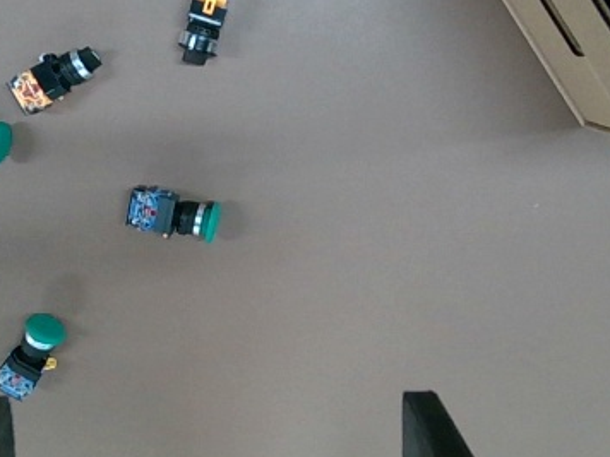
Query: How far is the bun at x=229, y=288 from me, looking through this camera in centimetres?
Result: I don't see the bun anywhere in the frame.
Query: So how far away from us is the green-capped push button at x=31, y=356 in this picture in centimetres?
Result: 60.4 centimeters
